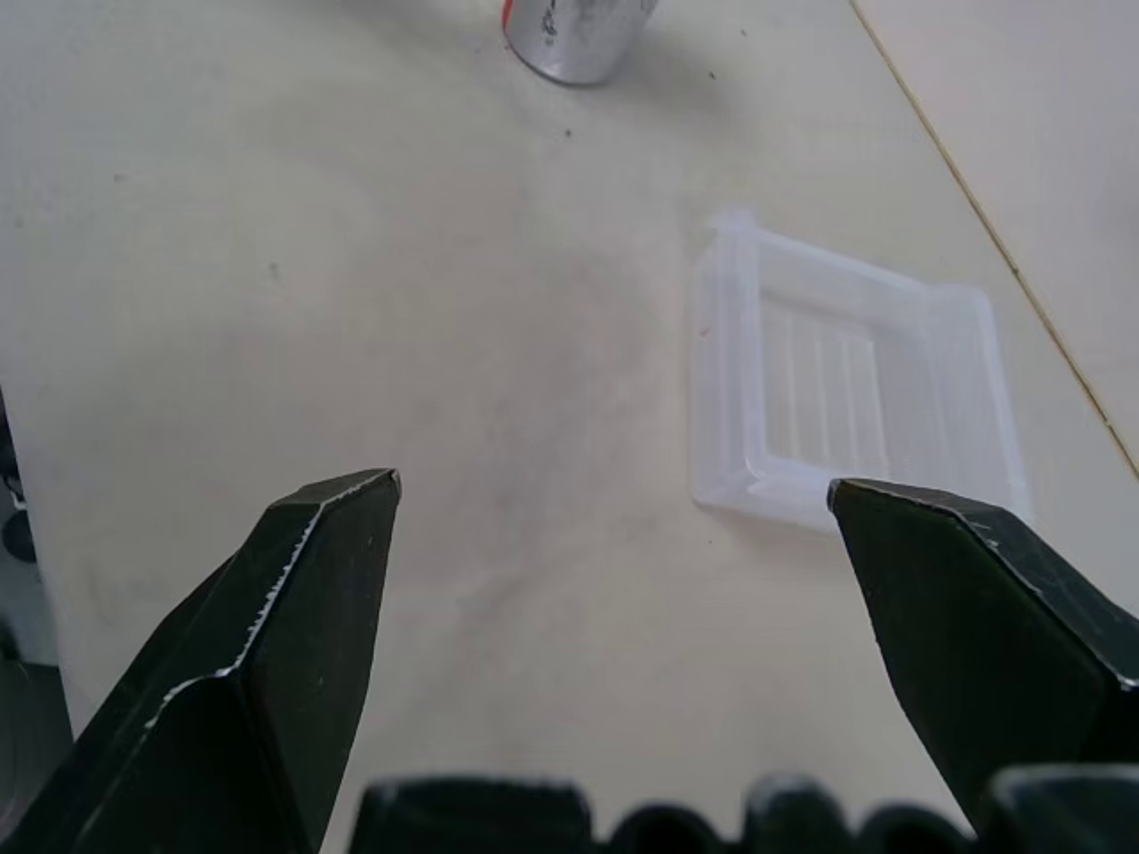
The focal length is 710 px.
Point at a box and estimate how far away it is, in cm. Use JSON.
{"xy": [858, 390], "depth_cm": 26.5}
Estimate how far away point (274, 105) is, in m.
0.230
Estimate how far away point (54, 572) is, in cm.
16.2
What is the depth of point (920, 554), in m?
0.081
